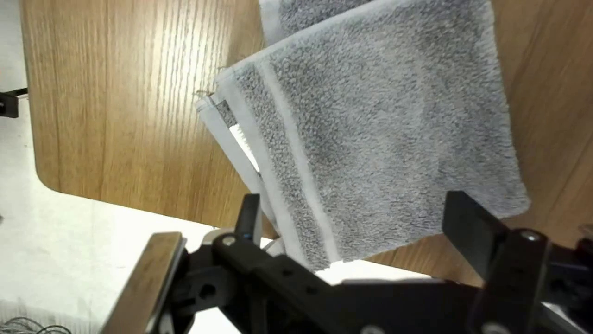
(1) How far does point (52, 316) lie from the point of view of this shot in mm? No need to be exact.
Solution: 1348 mm
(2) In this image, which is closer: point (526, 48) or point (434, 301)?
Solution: Point (434, 301)
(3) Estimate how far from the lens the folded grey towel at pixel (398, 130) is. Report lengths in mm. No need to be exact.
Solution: 237 mm
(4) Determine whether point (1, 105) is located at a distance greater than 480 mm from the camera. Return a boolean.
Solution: True
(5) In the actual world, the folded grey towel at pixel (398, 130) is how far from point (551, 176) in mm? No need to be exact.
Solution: 119 mm
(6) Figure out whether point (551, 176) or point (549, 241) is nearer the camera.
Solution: Point (549, 241)
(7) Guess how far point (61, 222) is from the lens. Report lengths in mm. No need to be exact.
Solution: 1165 mm
